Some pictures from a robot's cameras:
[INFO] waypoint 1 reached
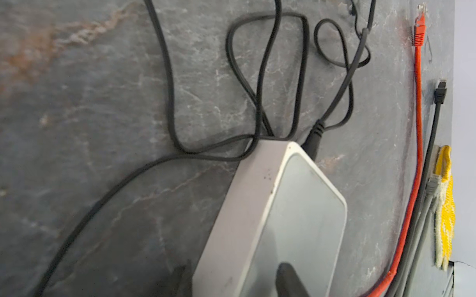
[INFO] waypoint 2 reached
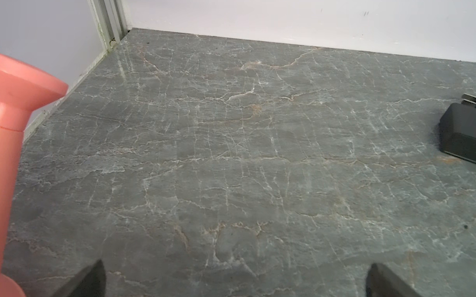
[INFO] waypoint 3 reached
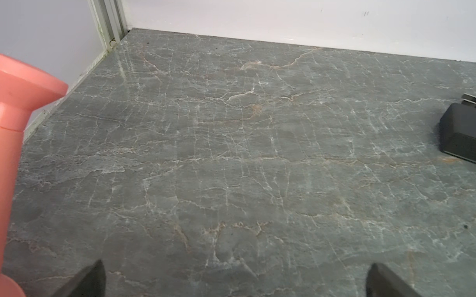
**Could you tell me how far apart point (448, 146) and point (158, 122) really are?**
288 millimeters

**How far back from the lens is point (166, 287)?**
179 millimeters

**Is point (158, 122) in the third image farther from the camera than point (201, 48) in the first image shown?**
yep

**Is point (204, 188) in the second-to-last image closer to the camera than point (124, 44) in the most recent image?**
yep

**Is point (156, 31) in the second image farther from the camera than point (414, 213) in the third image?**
yep

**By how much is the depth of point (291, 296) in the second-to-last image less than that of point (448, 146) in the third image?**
81 millimeters

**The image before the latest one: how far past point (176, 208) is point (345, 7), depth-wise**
164 millimeters

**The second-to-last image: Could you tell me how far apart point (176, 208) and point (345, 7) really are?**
356 millimeters

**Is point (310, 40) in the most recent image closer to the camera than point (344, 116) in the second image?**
nope

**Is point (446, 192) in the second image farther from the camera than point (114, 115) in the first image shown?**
yep

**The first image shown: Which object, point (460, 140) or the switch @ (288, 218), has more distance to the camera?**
point (460, 140)

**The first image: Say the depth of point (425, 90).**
365 millimeters

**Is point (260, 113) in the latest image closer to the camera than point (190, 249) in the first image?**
nope

